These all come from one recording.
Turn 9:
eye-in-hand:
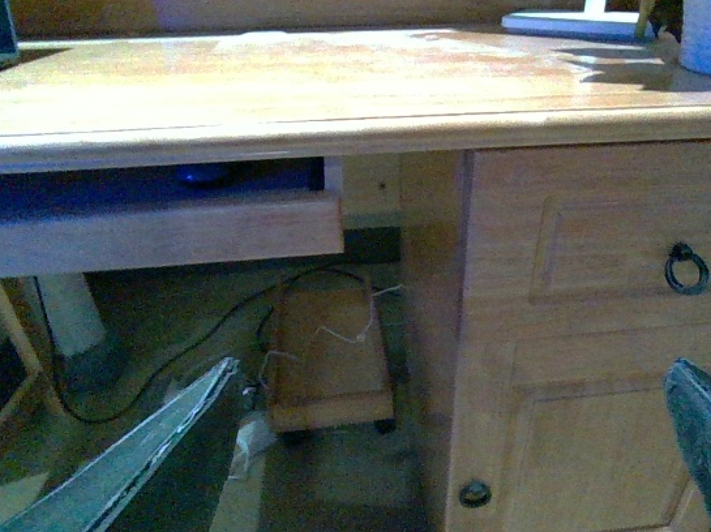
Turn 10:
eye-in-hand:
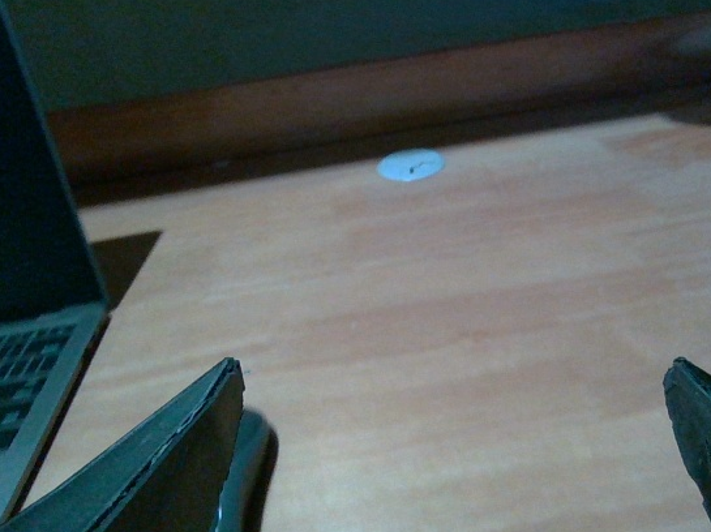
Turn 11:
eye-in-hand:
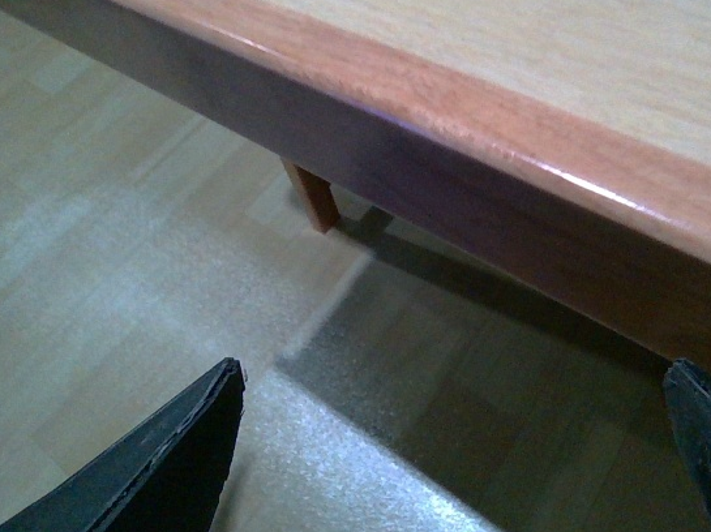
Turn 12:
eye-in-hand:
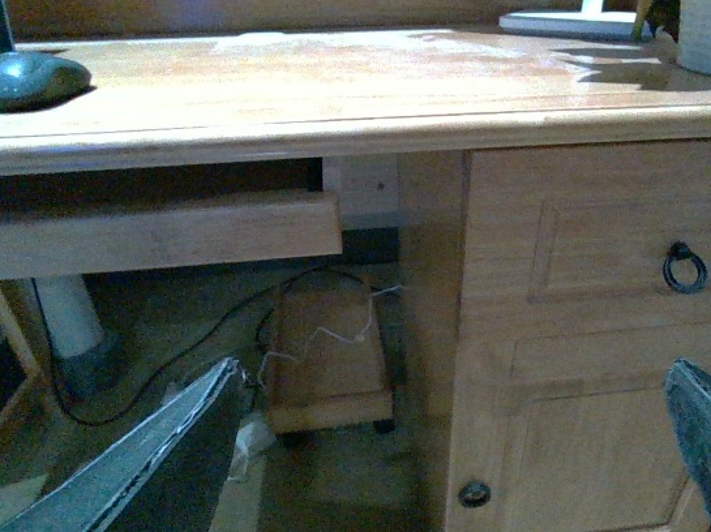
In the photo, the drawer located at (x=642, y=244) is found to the right of the gripper.
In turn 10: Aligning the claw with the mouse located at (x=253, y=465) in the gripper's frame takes 7.7 cm to the left and 12.6 cm down.
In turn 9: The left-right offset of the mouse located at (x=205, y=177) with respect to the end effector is 16.2 cm to the left.
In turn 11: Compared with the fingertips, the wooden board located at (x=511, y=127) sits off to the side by 1.5 cm to the right.
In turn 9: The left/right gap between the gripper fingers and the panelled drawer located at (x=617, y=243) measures 17.5 cm to the right.
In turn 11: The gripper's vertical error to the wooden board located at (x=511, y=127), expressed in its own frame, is 3.8 cm up.
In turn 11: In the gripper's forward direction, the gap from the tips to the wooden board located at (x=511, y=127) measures 3.8 cm.
